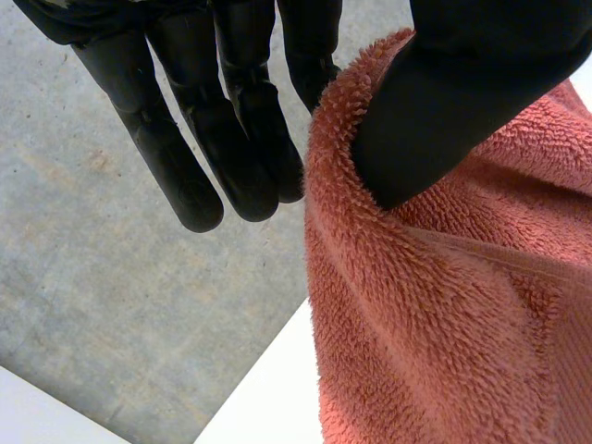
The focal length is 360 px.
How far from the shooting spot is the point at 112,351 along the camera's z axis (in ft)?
1.895

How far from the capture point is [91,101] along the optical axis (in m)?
0.554

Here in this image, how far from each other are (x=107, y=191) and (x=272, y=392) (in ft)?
1.300

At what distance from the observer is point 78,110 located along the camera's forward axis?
21.64 inches

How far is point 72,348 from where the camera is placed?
561 millimetres

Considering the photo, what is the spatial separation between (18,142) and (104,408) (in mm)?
431

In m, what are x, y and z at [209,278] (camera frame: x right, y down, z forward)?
(-0.148, 0.091, 0.615)

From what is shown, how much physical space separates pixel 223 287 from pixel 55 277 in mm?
254

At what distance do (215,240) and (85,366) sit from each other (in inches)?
11.10

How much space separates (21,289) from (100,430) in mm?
247

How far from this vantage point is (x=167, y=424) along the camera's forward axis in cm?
60.6

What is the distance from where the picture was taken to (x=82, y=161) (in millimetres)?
554

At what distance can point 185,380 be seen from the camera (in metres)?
0.611

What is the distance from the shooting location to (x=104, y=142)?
56.2cm

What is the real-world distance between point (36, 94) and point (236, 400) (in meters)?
0.566

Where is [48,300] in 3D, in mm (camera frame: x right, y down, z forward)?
(-379, 115, 549)

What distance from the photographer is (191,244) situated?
60.4 centimetres

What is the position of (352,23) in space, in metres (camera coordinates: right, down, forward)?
(0.104, -0.374, 0.668)
